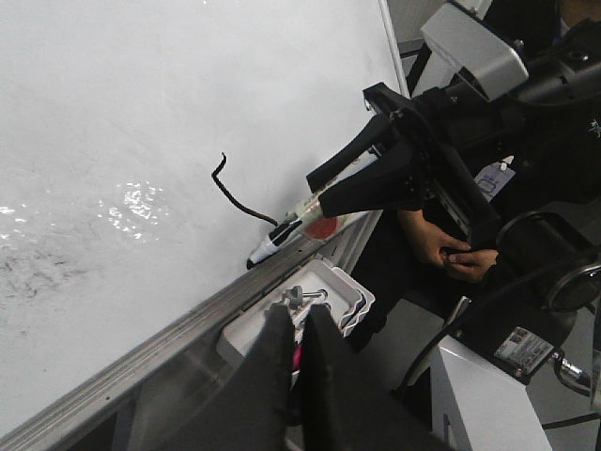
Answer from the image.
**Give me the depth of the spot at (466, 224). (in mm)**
279 millimetres

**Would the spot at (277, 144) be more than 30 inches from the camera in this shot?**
no

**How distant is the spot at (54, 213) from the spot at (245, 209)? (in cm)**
14.0 centimetres

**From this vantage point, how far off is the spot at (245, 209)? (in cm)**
35.4 centimetres

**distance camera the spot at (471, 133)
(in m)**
0.291 metres

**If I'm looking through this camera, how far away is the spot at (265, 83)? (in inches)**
15.4 inches

